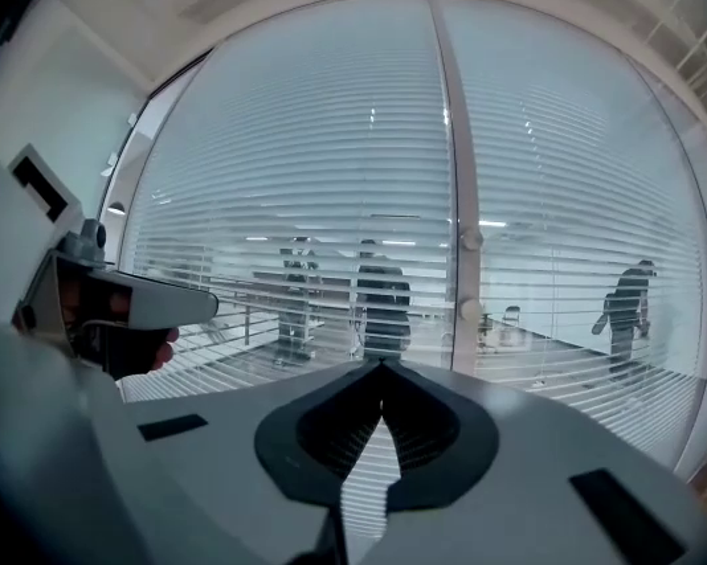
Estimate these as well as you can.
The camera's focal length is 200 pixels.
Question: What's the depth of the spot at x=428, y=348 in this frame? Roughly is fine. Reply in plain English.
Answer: The depth is 27 cm.

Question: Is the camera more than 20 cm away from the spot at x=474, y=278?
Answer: Yes

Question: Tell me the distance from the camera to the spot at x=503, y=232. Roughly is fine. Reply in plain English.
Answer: Somewhere near 24 cm.

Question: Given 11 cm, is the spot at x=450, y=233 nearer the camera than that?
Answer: No

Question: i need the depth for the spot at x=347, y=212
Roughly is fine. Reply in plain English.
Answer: Looks like 32 cm.

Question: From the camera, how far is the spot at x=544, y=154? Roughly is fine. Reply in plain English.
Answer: About 21 cm.

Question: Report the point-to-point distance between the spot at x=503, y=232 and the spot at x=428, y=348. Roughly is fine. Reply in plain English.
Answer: They're about 21 cm apart.

